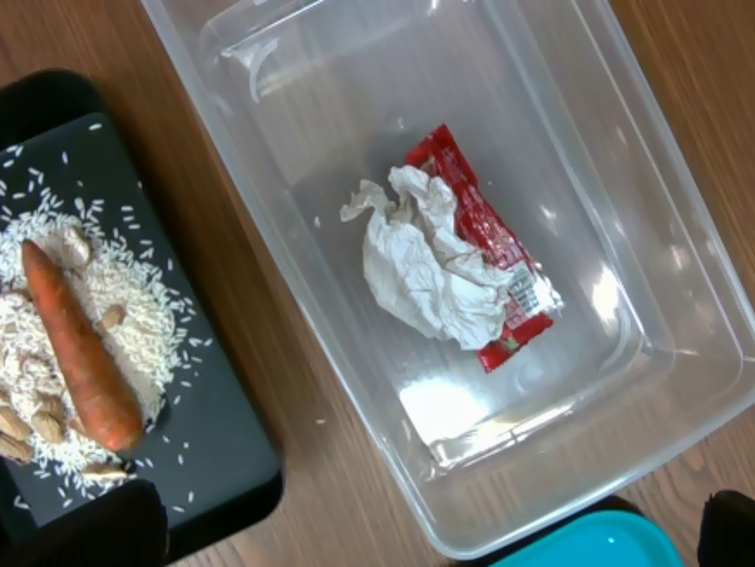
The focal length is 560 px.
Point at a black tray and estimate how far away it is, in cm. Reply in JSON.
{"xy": [42, 115], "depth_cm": 32.1}
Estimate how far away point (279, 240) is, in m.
0.248
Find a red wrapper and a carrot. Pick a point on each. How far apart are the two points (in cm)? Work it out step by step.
Red wrapper: at (534, 304), depth ≈ 30.8 cm
Carrot: at (104, 397), depth ≈ 31.4 cm
Offset across the image ≈ 24.6 cm
Depth offset = 31.4 − 30.8 = 0.6 cm
Straight-line distance = √(offset across the image² + depth offset²) = √(24.6² + 0.6²) = 24.6 cm
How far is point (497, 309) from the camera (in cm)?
30.2
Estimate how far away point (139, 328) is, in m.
0.335
